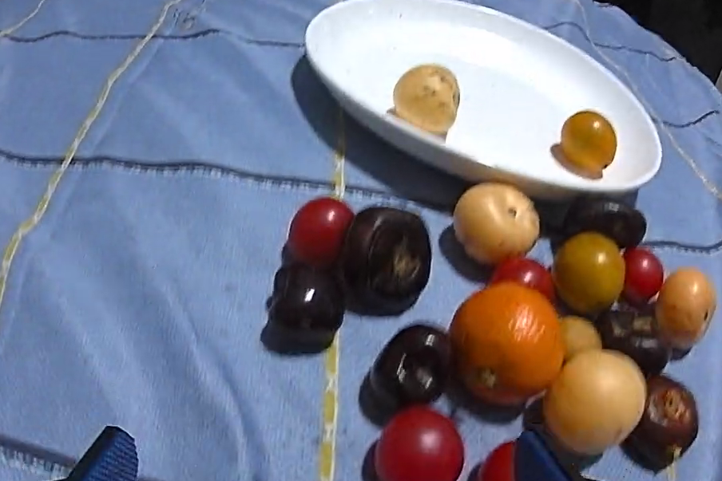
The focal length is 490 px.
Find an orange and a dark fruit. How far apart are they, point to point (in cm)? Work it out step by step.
Orange: at (505, 333), depth ~ 16.3 cm
Dark fruit: at (386, 262), depth ~ 19.3 cm
Offset across the image ~ 4.7 cm
Depth offset = 19.3 - 16.3 = 3.0 cm
Distance = sqrt(offset across the image**2 + depth offset**2) = sqrt(4.7**2 + 3.0**2) = 5.6 cm
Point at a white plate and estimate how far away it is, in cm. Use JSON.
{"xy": [519, 78], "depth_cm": 34.8}
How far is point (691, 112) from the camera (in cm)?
38.5
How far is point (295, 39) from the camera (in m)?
0.35
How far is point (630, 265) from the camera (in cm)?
21.9
